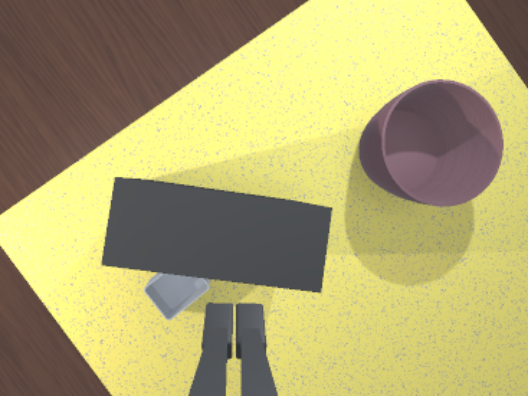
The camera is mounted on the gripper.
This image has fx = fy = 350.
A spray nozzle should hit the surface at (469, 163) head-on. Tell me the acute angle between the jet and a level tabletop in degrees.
8

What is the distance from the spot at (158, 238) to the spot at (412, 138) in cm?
39

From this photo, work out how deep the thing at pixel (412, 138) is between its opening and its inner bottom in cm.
9

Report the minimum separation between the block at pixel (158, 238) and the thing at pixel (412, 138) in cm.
10

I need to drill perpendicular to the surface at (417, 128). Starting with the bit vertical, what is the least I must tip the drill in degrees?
1

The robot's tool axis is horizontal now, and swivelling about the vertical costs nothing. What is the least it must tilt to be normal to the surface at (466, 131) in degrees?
8

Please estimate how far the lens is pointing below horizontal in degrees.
81

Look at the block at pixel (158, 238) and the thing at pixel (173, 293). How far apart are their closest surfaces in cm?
1

